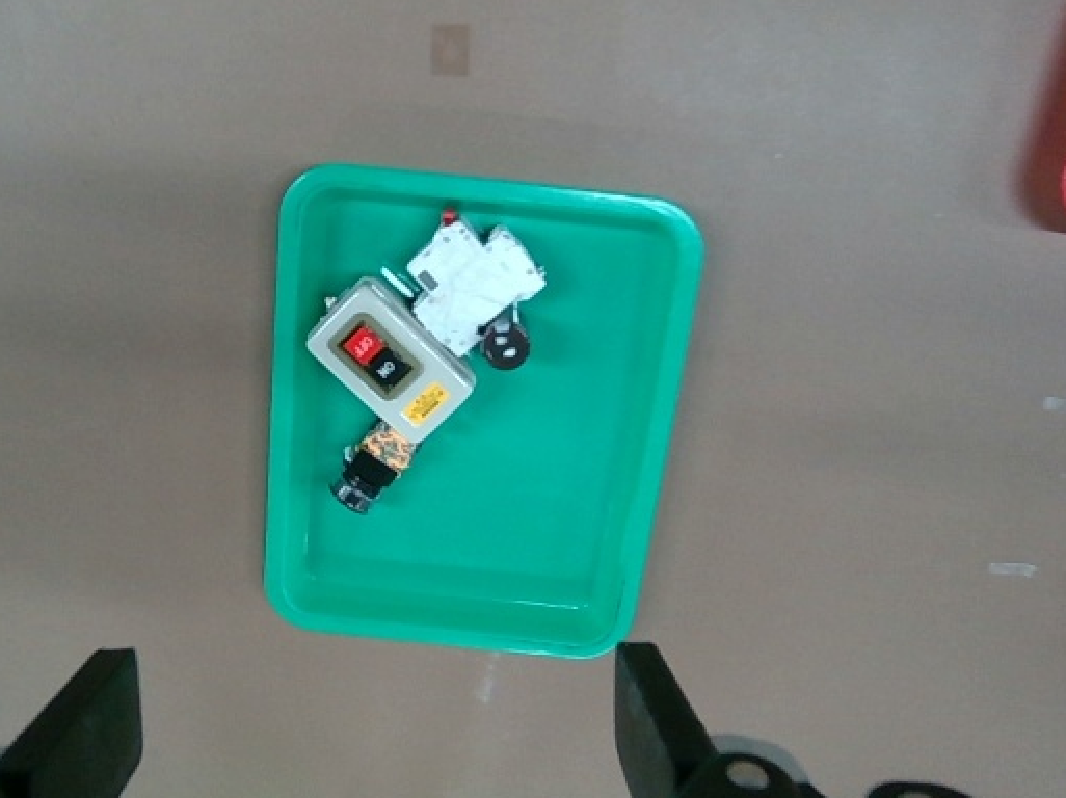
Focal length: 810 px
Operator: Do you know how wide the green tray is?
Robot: 10.3 in.
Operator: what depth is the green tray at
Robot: 23.1 in.
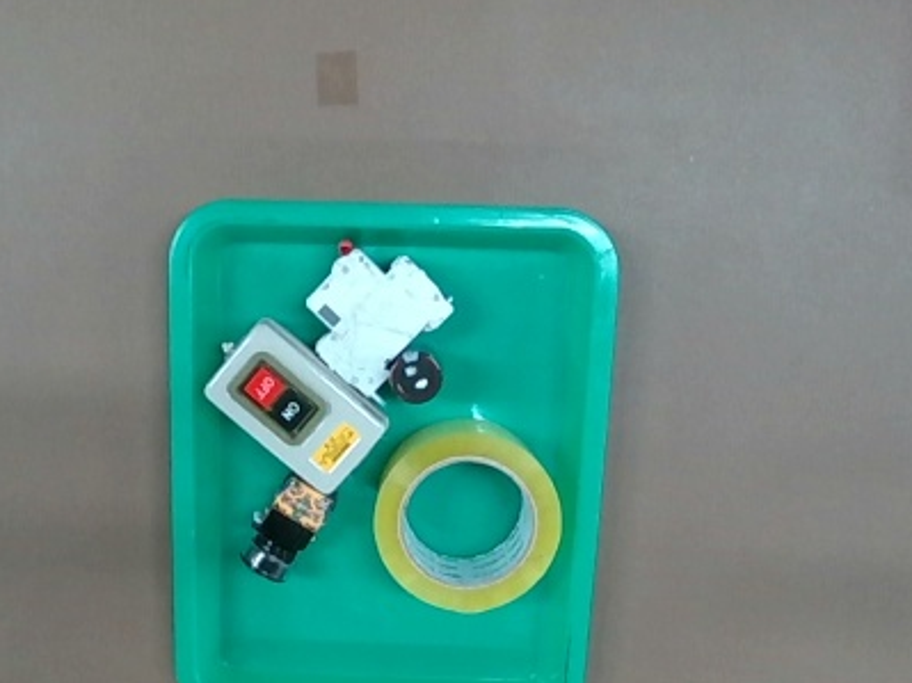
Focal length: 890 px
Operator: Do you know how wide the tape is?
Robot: 4.3 in.
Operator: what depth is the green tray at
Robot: 23.5 in.
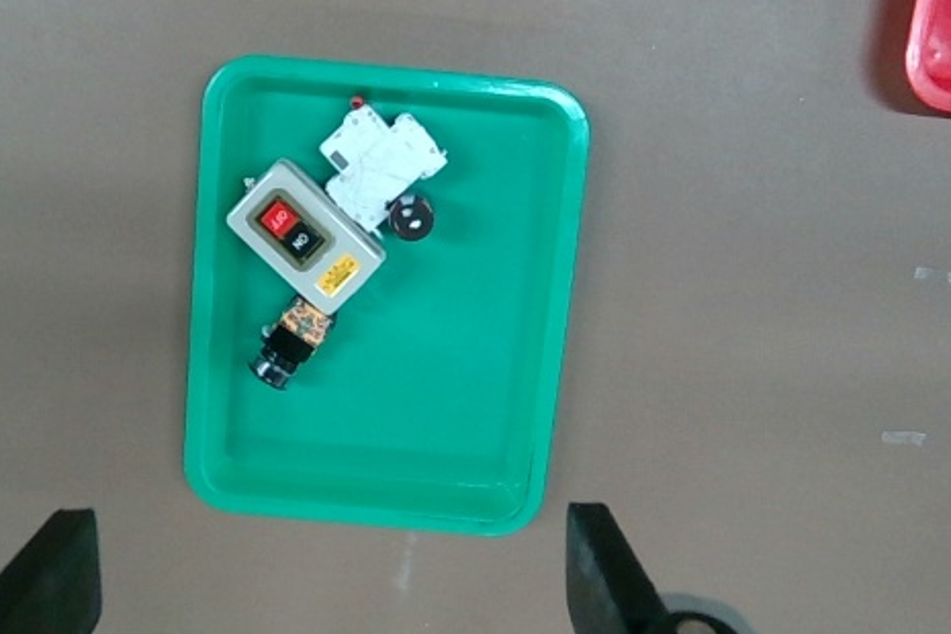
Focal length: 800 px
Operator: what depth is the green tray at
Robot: 23.5 in.
